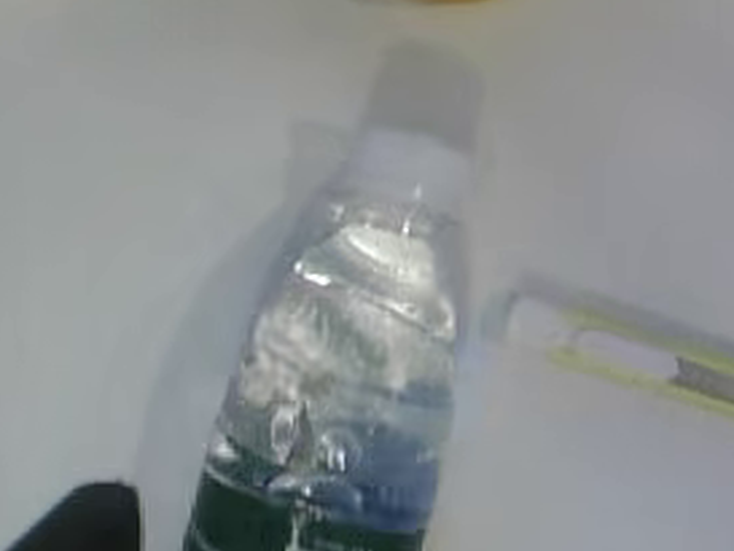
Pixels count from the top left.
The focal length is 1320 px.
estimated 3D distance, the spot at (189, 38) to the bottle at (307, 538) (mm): 148
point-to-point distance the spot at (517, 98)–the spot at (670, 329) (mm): 79
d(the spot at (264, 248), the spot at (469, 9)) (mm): 90
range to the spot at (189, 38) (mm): 379
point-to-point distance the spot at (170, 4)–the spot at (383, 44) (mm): 62
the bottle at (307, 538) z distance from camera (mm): 323
